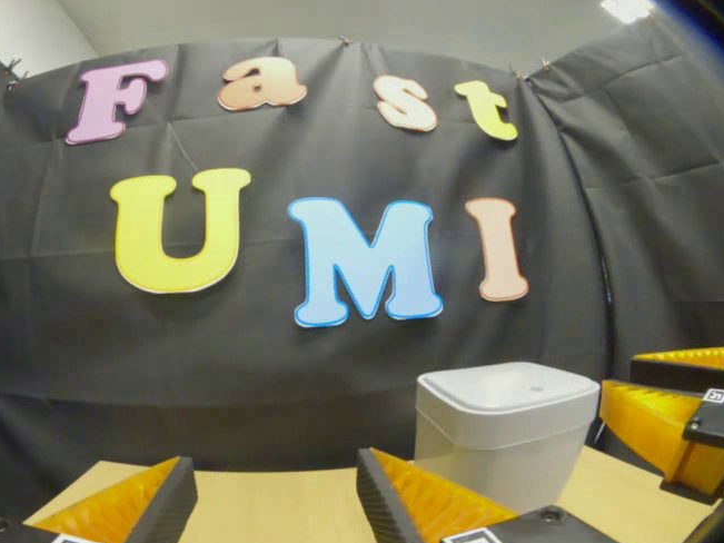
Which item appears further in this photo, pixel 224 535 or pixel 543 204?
pixel 543 204

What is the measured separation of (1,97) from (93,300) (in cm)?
111.0

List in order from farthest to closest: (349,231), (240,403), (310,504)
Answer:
(349,231), (240,403), (310,504)

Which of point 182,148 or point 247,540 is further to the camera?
point 182,148

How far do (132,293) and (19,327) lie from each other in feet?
1.262

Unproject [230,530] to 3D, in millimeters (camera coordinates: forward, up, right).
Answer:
(433, -512, -191)

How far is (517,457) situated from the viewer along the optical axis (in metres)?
0.366

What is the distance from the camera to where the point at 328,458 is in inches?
30.19

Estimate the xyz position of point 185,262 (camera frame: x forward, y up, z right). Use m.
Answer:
(0.761, 0.032, -0.411)

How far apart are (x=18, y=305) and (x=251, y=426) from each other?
0.747 m

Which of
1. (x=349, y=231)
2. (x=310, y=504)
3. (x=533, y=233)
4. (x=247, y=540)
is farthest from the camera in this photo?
(x=533, y=233)

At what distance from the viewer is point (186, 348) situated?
72.5 cm

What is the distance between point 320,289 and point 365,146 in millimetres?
476

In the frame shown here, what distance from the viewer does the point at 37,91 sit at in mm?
722

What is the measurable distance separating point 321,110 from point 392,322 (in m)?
0.694

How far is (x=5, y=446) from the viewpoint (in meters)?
0.509

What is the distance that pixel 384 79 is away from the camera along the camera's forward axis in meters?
1.033

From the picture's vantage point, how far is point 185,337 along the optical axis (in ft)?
2.392

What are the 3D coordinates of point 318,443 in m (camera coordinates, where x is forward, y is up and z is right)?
(0.767, -0.469, -0.083)

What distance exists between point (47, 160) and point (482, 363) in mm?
1440

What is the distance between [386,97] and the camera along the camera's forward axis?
1.017 m

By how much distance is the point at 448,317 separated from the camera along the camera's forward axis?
3.002ft
